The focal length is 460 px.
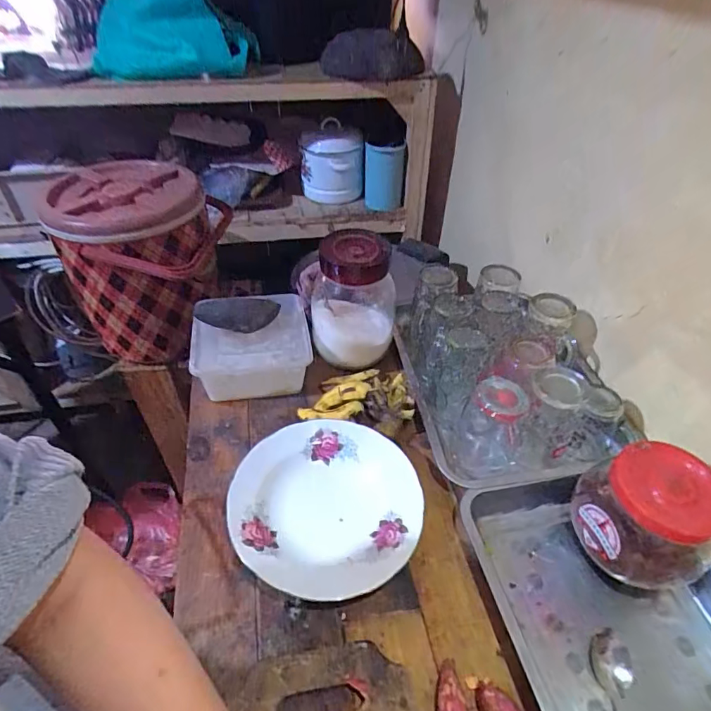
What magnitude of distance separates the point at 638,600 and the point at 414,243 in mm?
857

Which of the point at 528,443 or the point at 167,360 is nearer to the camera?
the point at 528,443

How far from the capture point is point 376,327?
758 mm

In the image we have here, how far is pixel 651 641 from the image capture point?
47.4 cm

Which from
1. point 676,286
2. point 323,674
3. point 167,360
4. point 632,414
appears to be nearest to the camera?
point 323,674

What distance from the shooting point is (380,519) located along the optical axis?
0.546 meters

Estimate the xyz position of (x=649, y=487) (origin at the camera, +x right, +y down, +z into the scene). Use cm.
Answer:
(29.7, 13.4, 46.2)

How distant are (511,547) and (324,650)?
242 mm

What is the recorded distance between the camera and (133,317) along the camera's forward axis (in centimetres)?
82.3

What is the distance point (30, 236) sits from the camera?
1.034 metres

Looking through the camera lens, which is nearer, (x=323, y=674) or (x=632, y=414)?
(x=323, y=674)

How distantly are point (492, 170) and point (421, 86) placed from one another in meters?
0.358

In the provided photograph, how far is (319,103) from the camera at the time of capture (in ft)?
3.541

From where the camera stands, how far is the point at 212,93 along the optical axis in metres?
0.840

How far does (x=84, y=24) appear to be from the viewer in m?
0.956

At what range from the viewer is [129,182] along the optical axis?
80.9 cm

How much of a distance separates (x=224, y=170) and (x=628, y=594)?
45.00 inches

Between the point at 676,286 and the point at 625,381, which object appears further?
the point at 625,381

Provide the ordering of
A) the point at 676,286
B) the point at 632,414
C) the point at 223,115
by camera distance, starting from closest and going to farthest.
the point at 676,286 → the point at 632,414 → the point at 223,115

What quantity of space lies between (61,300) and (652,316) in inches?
52.34

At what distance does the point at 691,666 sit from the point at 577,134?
0.981 meters

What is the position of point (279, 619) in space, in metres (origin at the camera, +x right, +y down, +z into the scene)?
(-0.079, 0.274, 0.475)

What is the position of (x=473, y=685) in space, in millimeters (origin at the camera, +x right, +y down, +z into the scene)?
(115, 320, 443)
